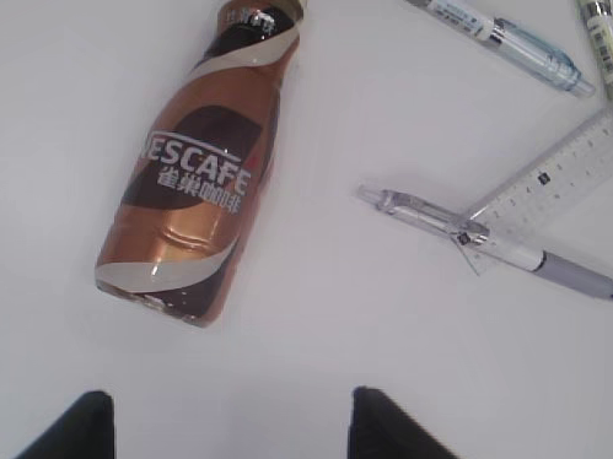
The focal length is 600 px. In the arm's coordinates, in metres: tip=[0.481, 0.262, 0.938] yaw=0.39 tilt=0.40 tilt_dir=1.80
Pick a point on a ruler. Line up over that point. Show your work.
Ruler: pixel (566, 174)
Going straight down, the gripper lands at: (203, 346)
Gap right in the image ~ 0.177 m
Gap up in the image ~ 0.085 m
Image right, in the arm's axes = (cos(yaw), sin(yaw)) = (cos(0.39), sin(0.39)) = (0.925, 0.380)
Image up, in the arm's axes = (-sin(yaw), cos(yaw)) = (-0.380, 0.925)
Move = gap right * image right + gap up * image up = 0.177 * (0.925, 0.380) + 0.085 * (-0.380, 0.925) = (0.131, 0.146) m
Target = tip + move = (0.481, 0.262) + (0.131, 0.146) = (0.612, 0.408) m
Length of the move = sqrt(0.131**2 + 0.146**2) = 0.196 m
Lined up before the move (within 0.02 m)? 0.196 >= 0.02, so no
